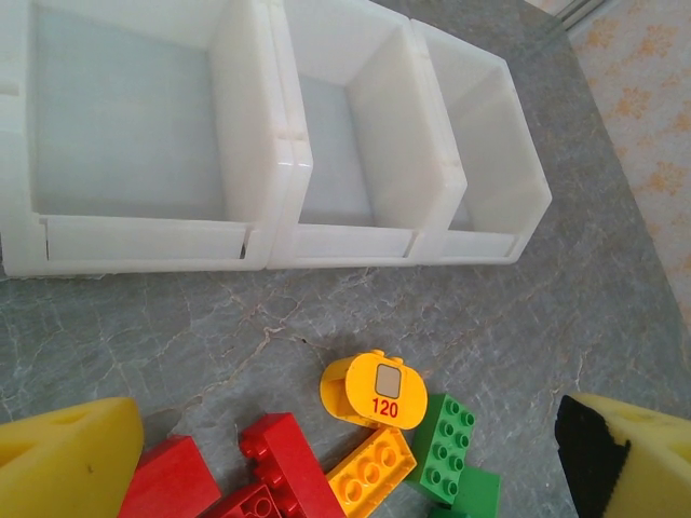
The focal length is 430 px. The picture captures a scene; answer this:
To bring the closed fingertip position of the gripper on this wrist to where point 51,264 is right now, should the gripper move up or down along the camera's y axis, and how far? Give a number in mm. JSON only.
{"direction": "up", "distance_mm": 33}

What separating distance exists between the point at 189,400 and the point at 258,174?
0.128 meters

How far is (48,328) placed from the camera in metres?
0.203

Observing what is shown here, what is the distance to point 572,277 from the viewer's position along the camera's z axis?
0.484 metres

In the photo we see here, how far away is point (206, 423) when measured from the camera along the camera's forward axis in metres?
0.228

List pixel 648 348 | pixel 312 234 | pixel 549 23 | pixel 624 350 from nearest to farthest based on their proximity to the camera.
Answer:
pixel 312 234 → pixel 624 350 → pixel 648 348 → pixel 549 23

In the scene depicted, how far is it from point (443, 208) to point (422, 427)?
0.153 meters

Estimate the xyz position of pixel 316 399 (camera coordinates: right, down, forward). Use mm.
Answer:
(-15, 88, 267)

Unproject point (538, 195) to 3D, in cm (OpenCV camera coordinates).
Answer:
(16.5, -5.3, 35.2)

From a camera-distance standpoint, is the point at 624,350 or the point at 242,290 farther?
the point at 624,350

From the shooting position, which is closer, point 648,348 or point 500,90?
point 500,90

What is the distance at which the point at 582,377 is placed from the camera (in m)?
0.432

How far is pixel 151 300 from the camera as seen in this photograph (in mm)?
233

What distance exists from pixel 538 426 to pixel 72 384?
1.172 feet

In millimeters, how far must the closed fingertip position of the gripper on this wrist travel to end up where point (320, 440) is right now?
184

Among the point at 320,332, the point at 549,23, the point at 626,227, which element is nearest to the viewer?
the point at 320,332

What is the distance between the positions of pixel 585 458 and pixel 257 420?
0.638 feet

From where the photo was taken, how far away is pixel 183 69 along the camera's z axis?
0.286 metres

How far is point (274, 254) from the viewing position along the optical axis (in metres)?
0.242

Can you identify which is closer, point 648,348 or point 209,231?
point 209,231

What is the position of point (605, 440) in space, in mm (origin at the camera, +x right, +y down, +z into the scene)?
(48, 33, 76)

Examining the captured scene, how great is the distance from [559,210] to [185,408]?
47.8 cm

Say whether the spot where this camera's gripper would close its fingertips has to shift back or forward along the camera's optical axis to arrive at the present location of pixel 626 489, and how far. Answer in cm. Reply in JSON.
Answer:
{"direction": "back", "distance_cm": 2.3}

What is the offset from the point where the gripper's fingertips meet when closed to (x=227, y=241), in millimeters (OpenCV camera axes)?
(-61, -45, 132)

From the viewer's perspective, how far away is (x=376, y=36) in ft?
1.043

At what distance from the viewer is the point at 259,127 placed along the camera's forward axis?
22.8 centimetres
